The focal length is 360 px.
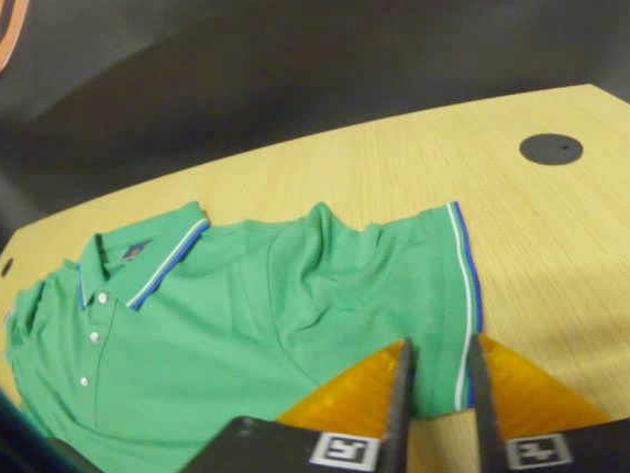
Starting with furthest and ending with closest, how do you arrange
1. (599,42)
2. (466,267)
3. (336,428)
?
(599,42)
(466,267)
(336,428)

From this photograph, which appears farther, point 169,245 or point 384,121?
point 384,121

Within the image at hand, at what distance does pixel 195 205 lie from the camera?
33.4cm

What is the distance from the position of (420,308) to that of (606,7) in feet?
1.41

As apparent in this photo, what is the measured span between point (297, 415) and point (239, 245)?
0.18 meters

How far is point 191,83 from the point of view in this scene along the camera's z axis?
0.39m

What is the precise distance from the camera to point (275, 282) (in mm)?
212

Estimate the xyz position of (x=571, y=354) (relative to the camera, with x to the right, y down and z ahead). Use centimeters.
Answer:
(11.0, 6.8, 12.3)

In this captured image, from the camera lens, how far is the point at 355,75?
1.205ft

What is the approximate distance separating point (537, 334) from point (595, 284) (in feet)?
0.16

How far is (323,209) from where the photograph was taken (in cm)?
26.0

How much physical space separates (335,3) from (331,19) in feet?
0.07

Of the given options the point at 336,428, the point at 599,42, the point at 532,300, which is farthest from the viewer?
the point at 599,42

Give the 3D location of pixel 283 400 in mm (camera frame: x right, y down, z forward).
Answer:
(-23, 90, 156)

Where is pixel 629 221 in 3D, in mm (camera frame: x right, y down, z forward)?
(193, -4, 155)

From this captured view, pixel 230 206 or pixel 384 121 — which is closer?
pixel 230 206

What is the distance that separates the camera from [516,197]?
21.3cm

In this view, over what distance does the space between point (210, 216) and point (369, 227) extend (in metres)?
0.17

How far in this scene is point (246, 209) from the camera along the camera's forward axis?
12.58 inches

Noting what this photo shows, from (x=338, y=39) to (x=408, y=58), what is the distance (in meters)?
0.09

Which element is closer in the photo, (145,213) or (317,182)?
(317,182)

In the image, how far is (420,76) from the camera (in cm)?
35.6

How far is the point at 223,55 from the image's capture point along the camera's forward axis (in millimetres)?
362
